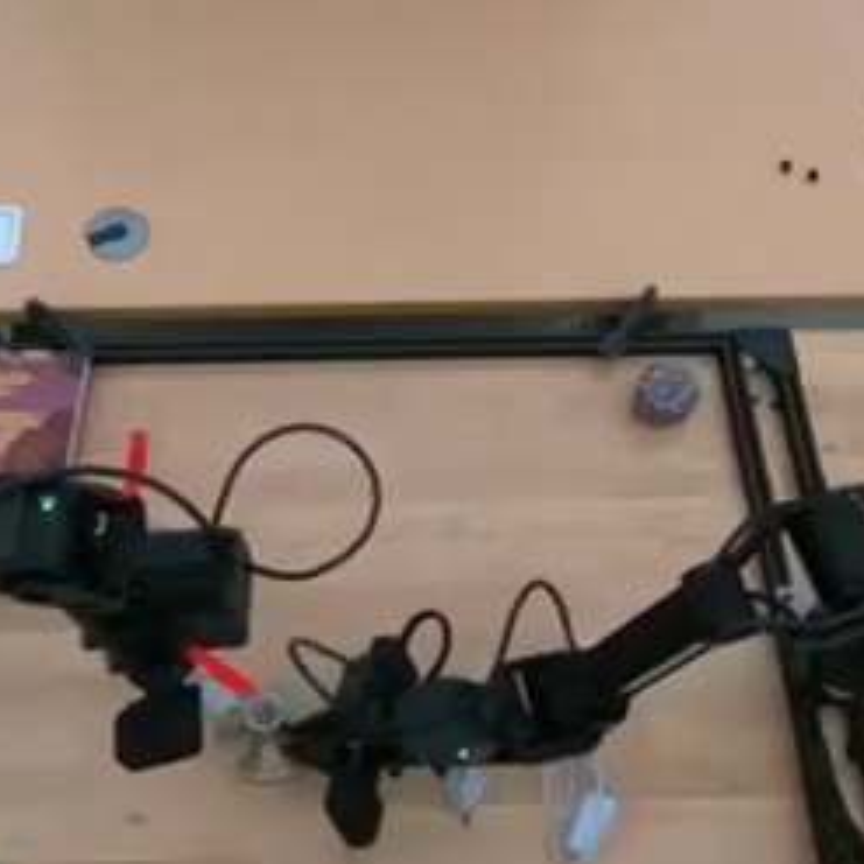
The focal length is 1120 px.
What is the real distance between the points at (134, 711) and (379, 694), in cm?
20.1
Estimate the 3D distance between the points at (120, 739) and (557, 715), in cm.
32.8
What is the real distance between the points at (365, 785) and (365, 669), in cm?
9.1
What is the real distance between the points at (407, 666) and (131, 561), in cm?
35.8
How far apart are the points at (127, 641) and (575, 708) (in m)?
0.335
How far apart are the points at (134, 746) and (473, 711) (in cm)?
24.4
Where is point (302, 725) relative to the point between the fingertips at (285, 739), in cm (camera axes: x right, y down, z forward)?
1.5, -1.2, 0.0
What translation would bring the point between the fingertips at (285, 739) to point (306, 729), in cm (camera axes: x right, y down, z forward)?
1.8, -0.9, 0.2
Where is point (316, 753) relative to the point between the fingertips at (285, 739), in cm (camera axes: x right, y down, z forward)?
2.8, 0.3, -4.5
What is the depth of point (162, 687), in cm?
81.6
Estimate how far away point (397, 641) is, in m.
0.985
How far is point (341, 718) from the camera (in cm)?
96.9
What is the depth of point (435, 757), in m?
0.896
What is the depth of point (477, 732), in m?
0.807
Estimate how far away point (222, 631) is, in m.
0.788
